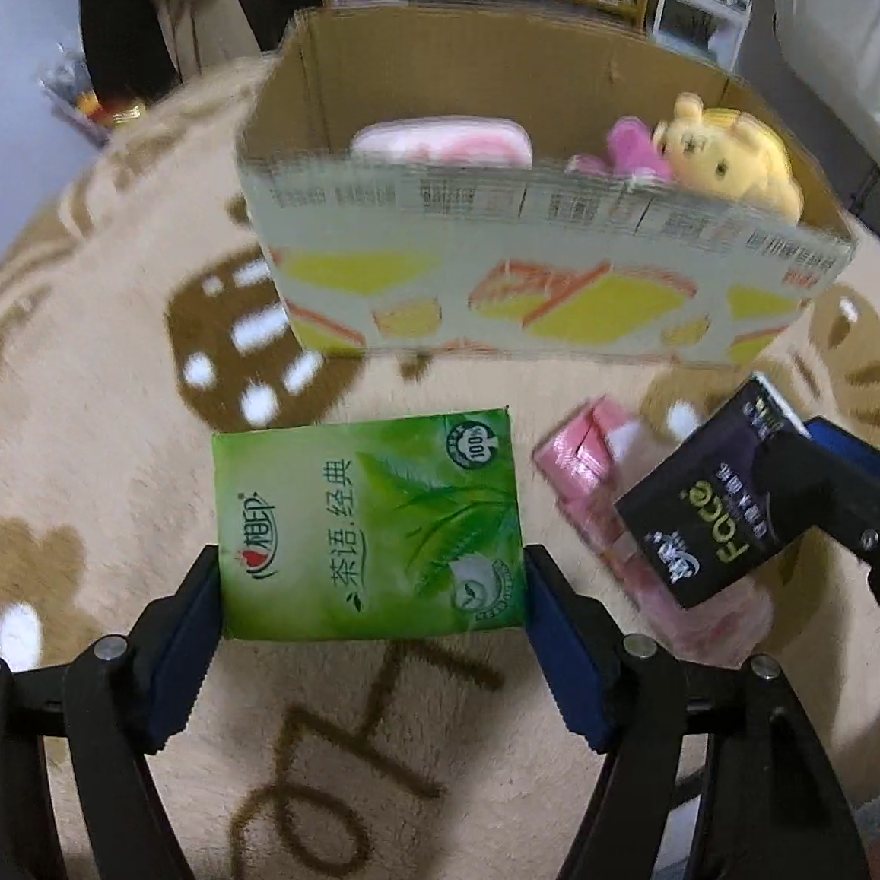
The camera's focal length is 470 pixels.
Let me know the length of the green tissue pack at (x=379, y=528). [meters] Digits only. 0.068
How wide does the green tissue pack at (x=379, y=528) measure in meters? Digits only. 0.048
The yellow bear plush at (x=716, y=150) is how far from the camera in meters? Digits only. 0.149
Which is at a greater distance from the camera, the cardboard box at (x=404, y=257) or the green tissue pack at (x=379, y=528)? cardboard box
